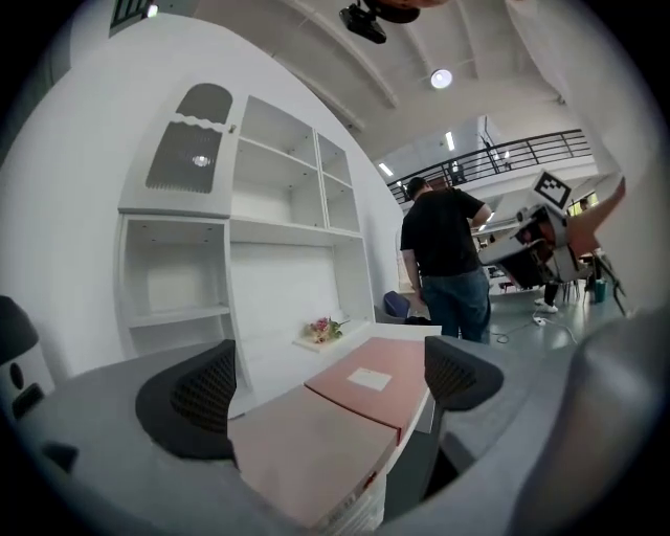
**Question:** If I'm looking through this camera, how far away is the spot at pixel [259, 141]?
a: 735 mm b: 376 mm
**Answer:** a

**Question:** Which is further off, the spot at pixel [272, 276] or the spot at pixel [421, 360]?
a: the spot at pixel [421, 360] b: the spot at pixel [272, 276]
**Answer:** b

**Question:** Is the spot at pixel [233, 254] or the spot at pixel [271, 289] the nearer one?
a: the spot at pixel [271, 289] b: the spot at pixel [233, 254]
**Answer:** b

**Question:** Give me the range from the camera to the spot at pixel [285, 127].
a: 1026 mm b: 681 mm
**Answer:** b

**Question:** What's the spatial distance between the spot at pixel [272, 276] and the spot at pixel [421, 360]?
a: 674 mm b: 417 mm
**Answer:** a

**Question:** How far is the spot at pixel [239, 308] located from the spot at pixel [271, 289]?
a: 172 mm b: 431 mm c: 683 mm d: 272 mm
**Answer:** a

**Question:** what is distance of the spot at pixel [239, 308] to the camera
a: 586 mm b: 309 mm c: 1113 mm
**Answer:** a

